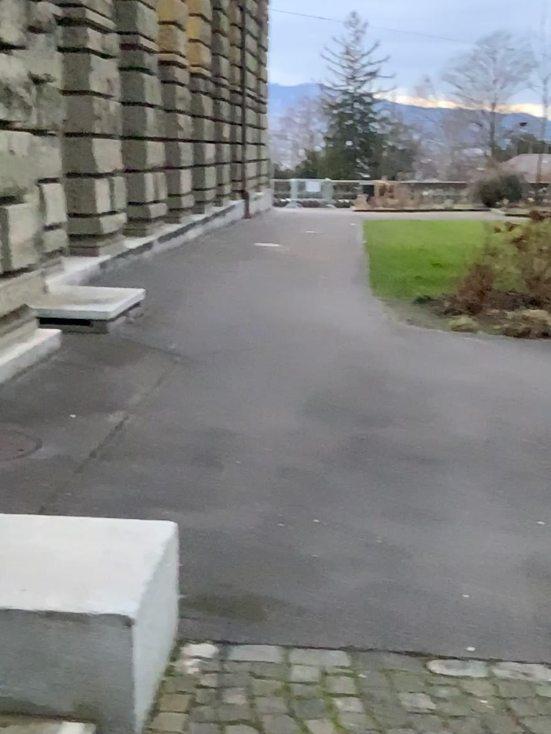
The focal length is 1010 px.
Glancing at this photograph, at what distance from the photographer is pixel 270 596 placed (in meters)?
3.60

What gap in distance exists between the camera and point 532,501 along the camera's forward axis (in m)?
4.78

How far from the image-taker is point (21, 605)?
8.37 ft

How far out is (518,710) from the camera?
114 inches

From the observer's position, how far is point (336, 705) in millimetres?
2883

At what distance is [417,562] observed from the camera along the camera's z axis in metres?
3.97

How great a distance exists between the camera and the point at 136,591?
8.77 ft

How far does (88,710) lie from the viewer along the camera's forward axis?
257 centimetres

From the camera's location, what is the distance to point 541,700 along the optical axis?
2.95 metres
